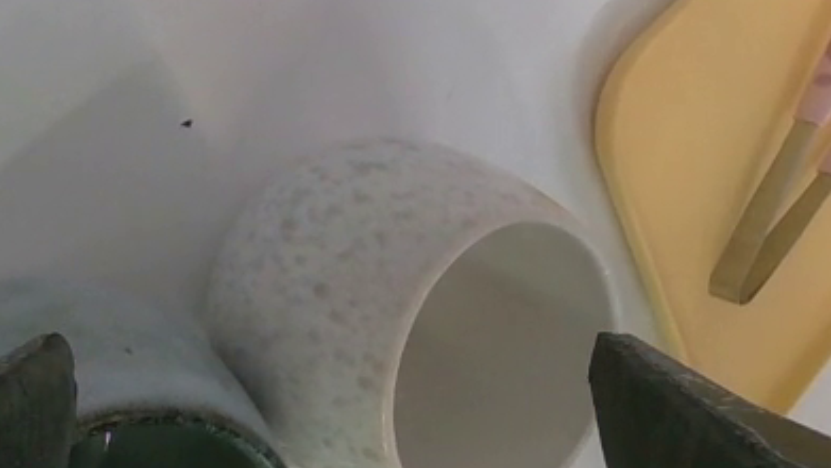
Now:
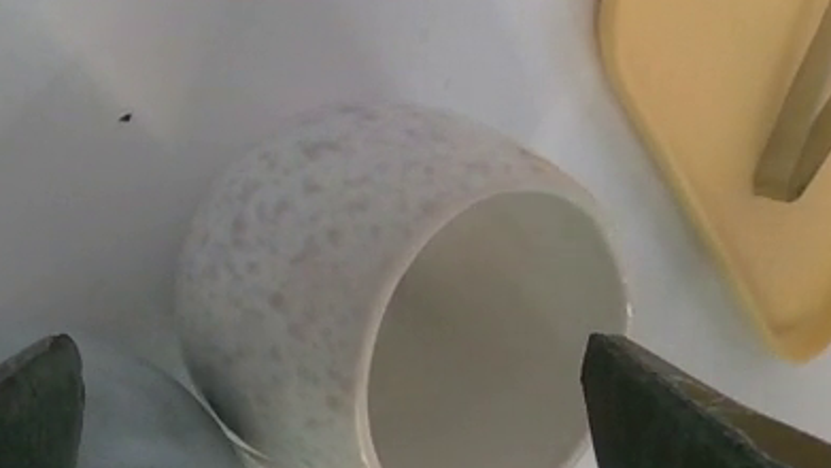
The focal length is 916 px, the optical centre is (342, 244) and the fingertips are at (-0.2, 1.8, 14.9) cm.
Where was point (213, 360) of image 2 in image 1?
[247, 343]
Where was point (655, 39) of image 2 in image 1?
[640, 138]
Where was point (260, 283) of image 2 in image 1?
[306, 274]
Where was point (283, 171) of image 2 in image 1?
[334, 182]
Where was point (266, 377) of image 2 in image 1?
[301, 358]
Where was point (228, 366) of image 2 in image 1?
[262, 348]
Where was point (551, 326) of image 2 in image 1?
[557, 343]
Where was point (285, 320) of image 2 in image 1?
[328, 307]
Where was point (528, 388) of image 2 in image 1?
[530, 398]
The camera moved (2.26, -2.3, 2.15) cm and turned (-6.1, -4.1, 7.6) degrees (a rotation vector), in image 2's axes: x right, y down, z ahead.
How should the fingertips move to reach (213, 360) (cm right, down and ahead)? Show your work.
In image 1: (247, 343)
Lens distortion: small
Without the rotation = (247, 343) rotated by (6.1, 4.1, -7.6) degrees = (320, 252)
Disparity in y = 252 - 360 = -108 px
Pixels from centre = 252 - 244 = 8 px
Depth = (focal length * move down - pixels from centre * move ahead) / disparity = (916 * (-2.3) - 8 * 2.15) / (-108) = (-2106.8 - 17.2) / (-108) = -2124 / (-108) = 19.7 cm
Right of the camera = (x - centre x) * depth / focal length = (213 - 342) * 19.7 / 916 = -2.8 cm
Down from the camera = (y - centre y) * depth / focal length = (360 - 244) * 19.7 / 916 = 2.5 cm
From the fingertips = (right, down, depth) - fingertips = (-2.8, 2.5, 19.7) - (-0.2, 1.8, 14.9) = (-2.6, 0.7, 4.8) cm
If I closed now, would that point be between the fingertips? no
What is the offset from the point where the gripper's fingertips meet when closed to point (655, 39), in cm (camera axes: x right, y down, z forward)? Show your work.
In image 1: (640, 138)
Lens distortion: small
Without the rotation = (640, 138) rotated by (6.1, 4.1, -7.6) degrees = (697, -12)
Disparity in y = -12 - 39 = -51 px
Pixels from centre = -12 - 244 = -256 px
Depth = (focal length * move down - pixels from centre * move ahead) / disparity = (916 * (-2.3) - (-256) * 2.15) / (-51) = (-2106.8 - (-550.4)) / (-51) = -1556.4 / (-51) = 30.5 cm
Right of the camera = (x - centre x) * depth / focal length = (655 - 342) * 30.5 / 916 = 10.4 cm
Down from the camera = (y - centre y) * depth / focal length = (39 - 244) * 30.5 / 916 = -6.8 cm
From the fingertips = (right, down, depth) - fingertips = (10.4, -6.8, 30.5) - (-0.2, 1.8, 14.9) = (10.6, -8.6, 15.6) cm
If I closed now, would that point be between the fingertips? no
